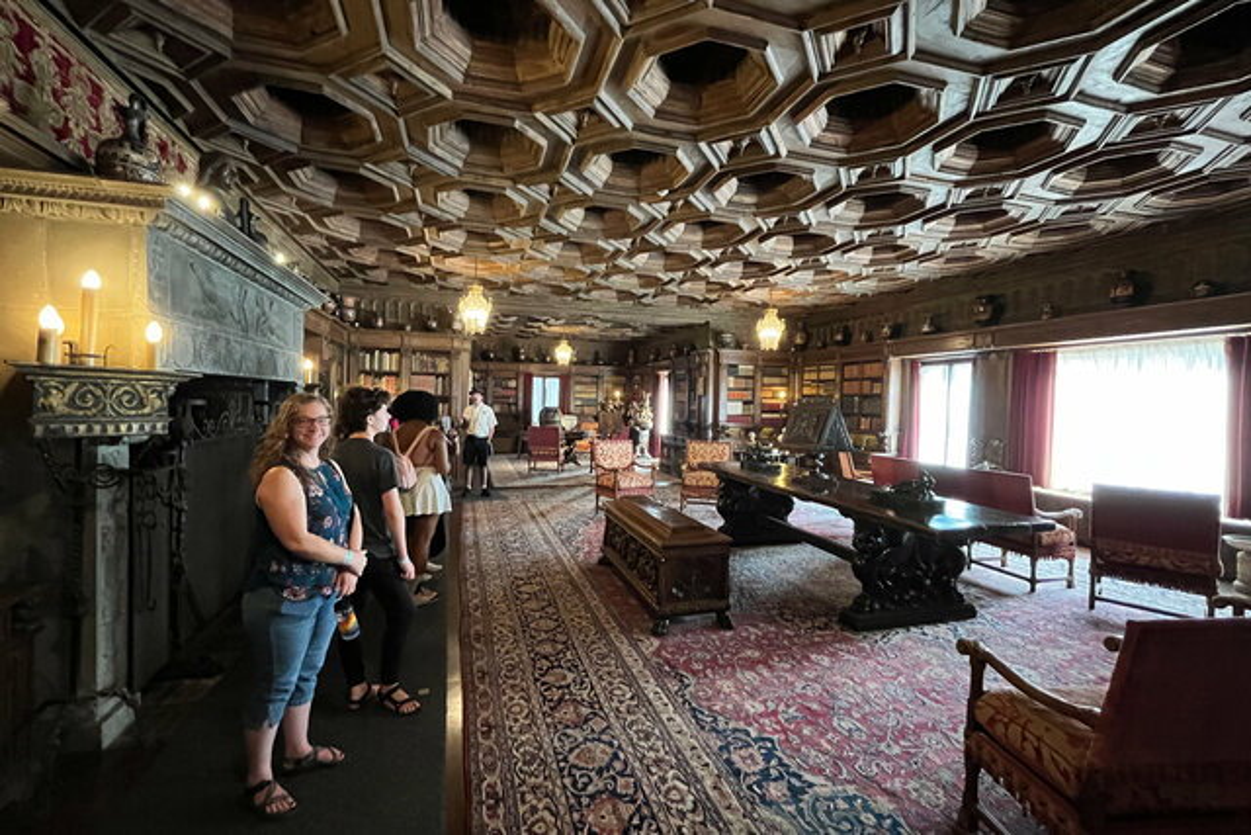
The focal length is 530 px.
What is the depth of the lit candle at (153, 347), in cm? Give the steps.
Edge pixels: (153, 319), (153, 369)
Actual span ≈ 19.5 cm
Span in the image = 369 - 319 = 50 px
Depth = focal length · actual span / span in the image = 530 · 19.5 / 50 = 206.7 cm
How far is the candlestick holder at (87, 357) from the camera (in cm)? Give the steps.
Edge pixels: (63, 351), (108, 359)
Actual span ≈ 16.7 cm
Span in the image = √((108 - 63)² + (359 - 351)²) = 46 px
Depth = focal length · actual span / span in the image = 530 · 16.7 / 46 = 192.4 cm
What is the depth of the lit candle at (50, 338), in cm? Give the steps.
Edge pixels: (51, 304), (48, 364)
Actual span ≈ 19.7 cm
Span in the image = √((51 - 48)² + (364 - 304)²) = 60 px
Depth = focal length · actual span / span in the image = 530 · 19.7 / 60 = 174.0 cm
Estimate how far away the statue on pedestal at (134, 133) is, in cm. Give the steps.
Edge pixels: (133, 92), (133, 181)
Actual span ≈ 35.1 cm
Span in the image = 181 - 92 = 89 px
Depth = focal length · actual span / span in the image = 530 · 35.1 / 89 = 209.0 cm
